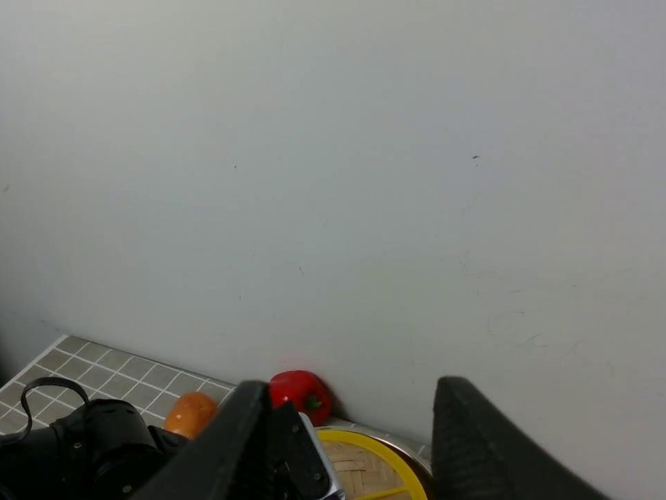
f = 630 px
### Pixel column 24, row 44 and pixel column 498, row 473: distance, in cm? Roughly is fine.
approx. 80 cm

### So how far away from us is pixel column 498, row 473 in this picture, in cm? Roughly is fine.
approx. 8 cm

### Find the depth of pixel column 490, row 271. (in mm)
approx. 608 mm

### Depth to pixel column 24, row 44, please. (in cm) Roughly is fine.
approx. 74 cm

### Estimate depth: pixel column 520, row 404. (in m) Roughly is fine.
approx. 0.68 m

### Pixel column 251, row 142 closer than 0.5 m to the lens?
no

